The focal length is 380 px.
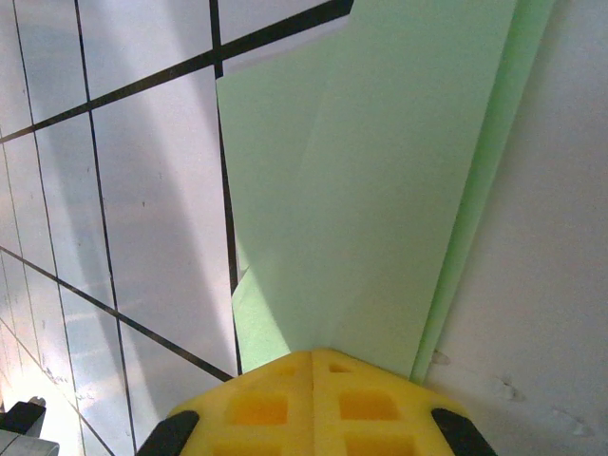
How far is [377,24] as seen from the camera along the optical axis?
0.07 meters

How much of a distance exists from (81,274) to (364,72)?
0.679 feet

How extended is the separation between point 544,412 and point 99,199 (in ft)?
0.61

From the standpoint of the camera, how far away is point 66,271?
0.23 m

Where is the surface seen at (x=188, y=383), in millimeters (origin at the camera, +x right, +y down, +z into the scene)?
(-45, 59, 145)

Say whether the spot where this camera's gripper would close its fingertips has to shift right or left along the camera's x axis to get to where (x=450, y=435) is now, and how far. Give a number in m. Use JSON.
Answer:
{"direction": "right", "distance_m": 0.020}

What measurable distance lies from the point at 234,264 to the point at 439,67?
0.248 feet

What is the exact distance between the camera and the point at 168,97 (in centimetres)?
12.2

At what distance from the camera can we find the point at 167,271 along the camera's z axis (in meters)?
0.14

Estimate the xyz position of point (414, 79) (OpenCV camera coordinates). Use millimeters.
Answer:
(20, -27, 67)

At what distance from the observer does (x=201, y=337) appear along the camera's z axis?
13.2cm

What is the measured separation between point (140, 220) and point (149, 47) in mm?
64

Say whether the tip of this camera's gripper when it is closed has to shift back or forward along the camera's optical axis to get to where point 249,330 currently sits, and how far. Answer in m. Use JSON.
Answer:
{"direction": "forward", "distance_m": 0.019}

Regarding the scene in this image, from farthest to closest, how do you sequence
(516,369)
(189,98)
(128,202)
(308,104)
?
(128,202) → (189,98) → (308,104) → (516,369)

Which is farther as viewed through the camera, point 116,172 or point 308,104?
point 116,172

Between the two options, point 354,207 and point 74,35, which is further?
point 74,35

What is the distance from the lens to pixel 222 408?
6.5cm

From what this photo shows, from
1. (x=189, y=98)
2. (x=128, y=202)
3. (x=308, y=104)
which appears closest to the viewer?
(x=308, y=104)

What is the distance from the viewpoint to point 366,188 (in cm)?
7.7

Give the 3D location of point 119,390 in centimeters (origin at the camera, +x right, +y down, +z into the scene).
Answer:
(-10.0, 8.6, 20.2)

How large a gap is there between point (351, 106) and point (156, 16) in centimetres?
8.5

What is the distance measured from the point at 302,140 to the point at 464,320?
5.1cm

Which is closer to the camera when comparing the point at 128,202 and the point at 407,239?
the point at 407,239

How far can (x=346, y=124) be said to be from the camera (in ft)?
0.26

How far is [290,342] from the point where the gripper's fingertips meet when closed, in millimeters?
11

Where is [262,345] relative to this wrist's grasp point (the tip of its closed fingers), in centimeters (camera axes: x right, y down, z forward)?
(-1.4, -0.1, 1.6)

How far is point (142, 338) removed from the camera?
0.17m
